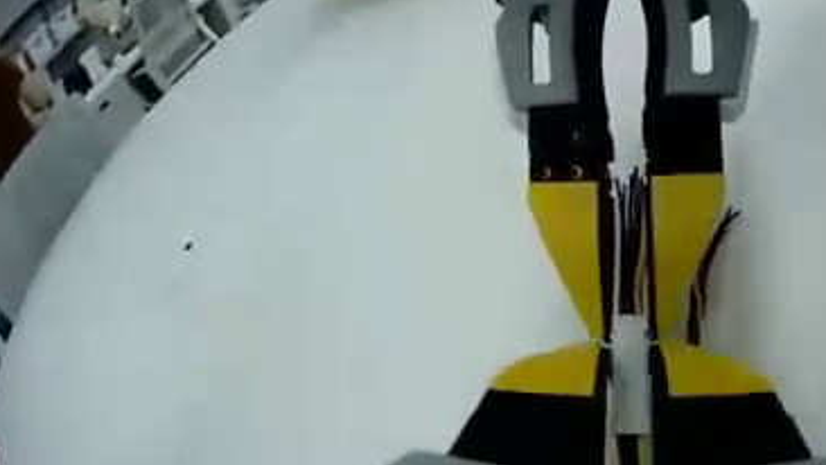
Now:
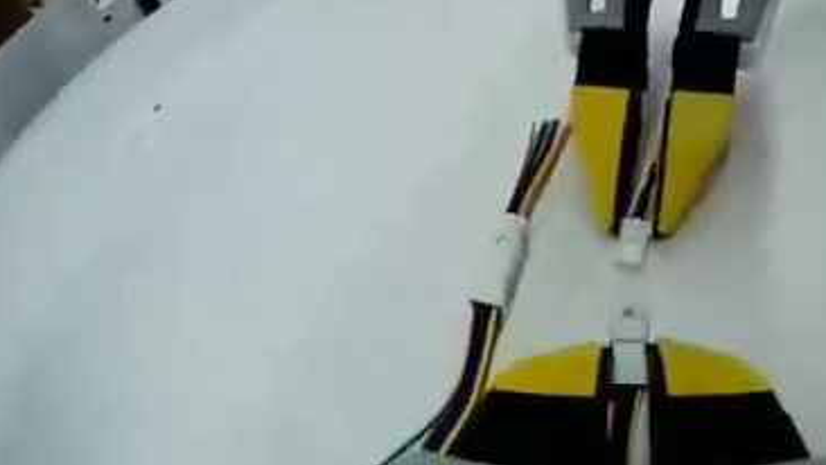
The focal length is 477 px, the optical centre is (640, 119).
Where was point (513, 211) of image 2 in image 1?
hidden
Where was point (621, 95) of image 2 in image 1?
moved
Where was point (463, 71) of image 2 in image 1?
[493, 188]
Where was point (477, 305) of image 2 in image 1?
hidden
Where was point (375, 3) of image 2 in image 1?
[381, 100]
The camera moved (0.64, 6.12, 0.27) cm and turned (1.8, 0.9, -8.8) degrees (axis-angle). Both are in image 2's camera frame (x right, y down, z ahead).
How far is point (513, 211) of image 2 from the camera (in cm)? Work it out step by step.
Same point in image 1: hidden, so can't triangulate
Depth by eye ≈ 17.0 cm
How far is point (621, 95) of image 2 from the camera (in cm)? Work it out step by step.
Same point in image 1: it moved, so can't triangulate
Depth by eye ≈ 16.0 cm
